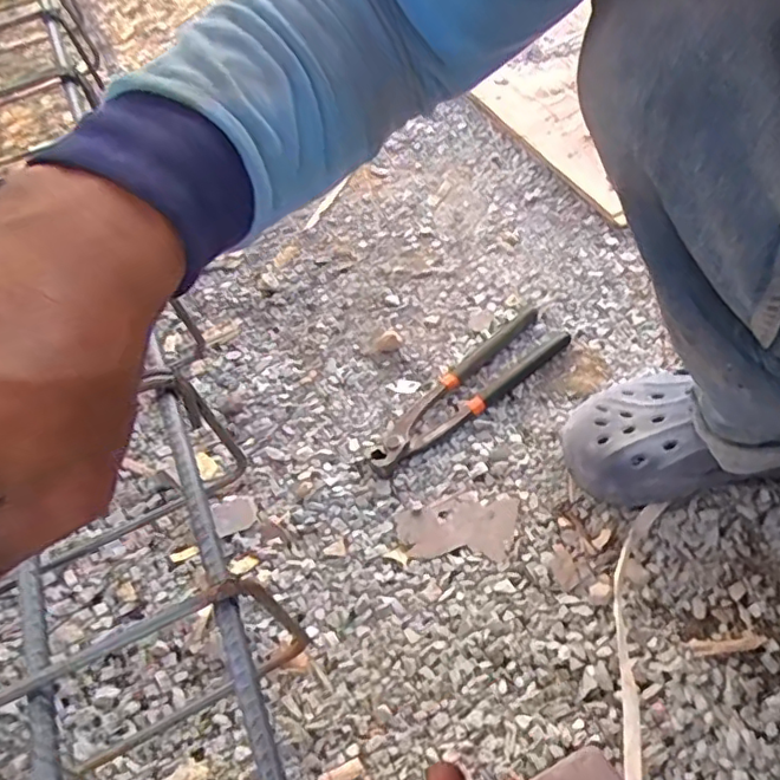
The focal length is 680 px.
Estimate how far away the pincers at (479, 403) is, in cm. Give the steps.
Edge pixels: (379, 476), (561, 331)
Physical size ≈ 21.1 cm
Size in pixels = √((561 - 379)² + (476 - 331)²) = 233 px
Depth = focal length × physical size / size in pixels = 680 × 21.1 / 233 = 61.6 cm
